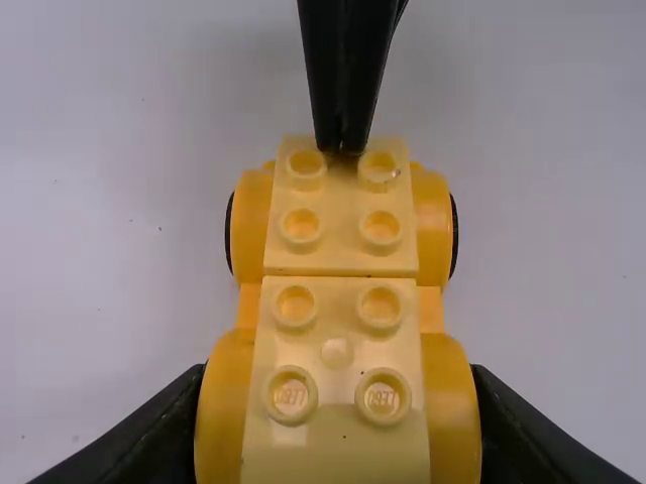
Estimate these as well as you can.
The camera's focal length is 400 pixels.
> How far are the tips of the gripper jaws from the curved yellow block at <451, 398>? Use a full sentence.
The distance from the fingertips to the curved yellow block at <451, 398> is 1.2 inches.
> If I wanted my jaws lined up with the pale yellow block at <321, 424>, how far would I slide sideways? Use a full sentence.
The left-right offset of the pale yellow block at <321, 424> with respect to the end effector is 0.1 inches left.
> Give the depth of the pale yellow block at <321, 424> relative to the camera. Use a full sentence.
The photo places the pale yellow block at <321, 424> at a depth of 2.7 inches.
